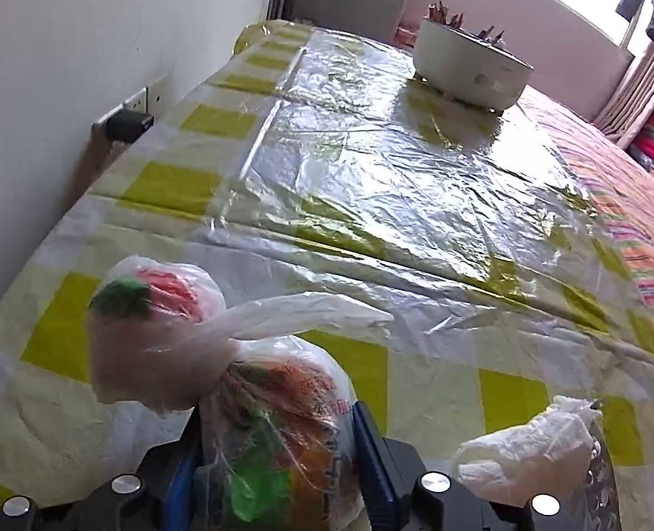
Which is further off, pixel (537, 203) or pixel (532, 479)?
pixel (537, 203)
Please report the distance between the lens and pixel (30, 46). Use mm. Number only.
271
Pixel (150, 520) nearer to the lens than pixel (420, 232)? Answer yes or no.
Yes.
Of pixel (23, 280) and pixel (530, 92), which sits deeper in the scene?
pixel (530, 92)
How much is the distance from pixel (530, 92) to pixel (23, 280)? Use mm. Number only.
1365
